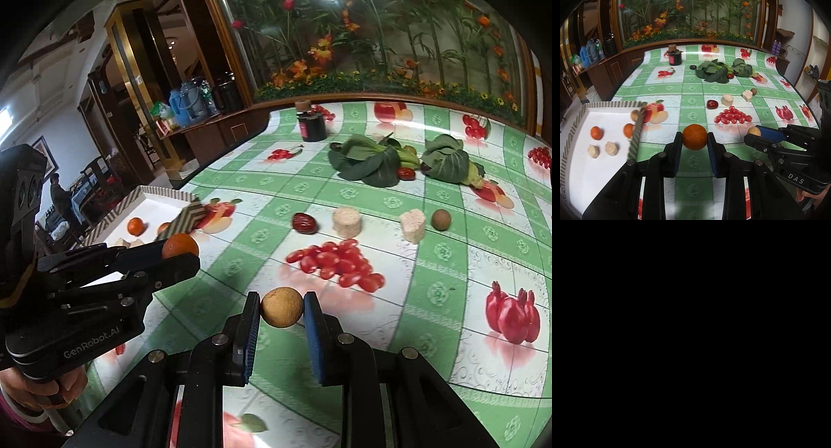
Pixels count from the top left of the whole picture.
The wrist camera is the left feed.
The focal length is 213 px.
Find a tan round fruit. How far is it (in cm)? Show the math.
Position in the image: (282, 307)
Endpoints: (282, 286), (282, 328)
Size in pixels = 328 − 286 = 42 px
True size ≈ 2.3 cm
Distance from the camera = focal length × true size / size in pixels = 213 × 2.3 / 42 = 11.7 cm
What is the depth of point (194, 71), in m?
1.350
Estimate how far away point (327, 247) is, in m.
0.205
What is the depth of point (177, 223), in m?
0.264
